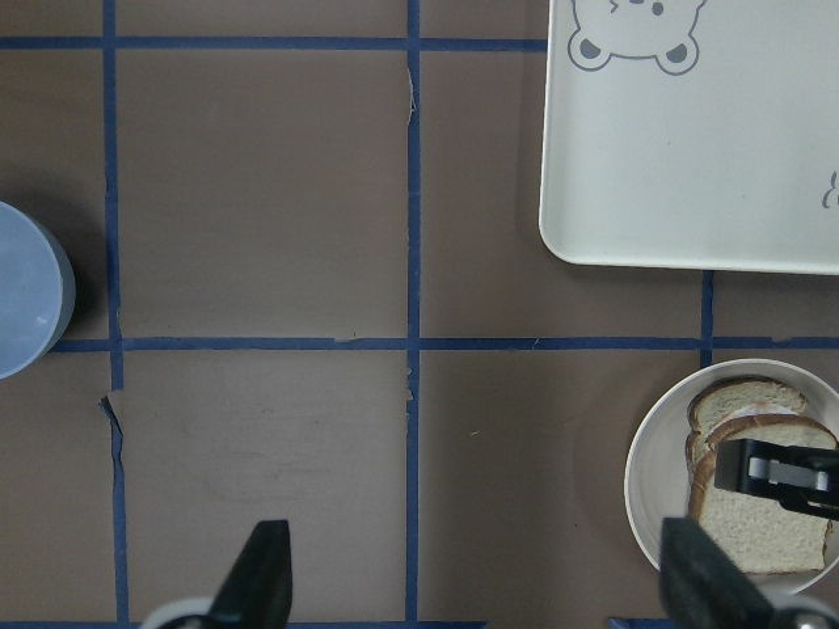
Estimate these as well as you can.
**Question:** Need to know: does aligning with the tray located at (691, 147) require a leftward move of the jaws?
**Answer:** No

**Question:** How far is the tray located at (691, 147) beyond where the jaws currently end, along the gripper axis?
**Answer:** 0.347 m

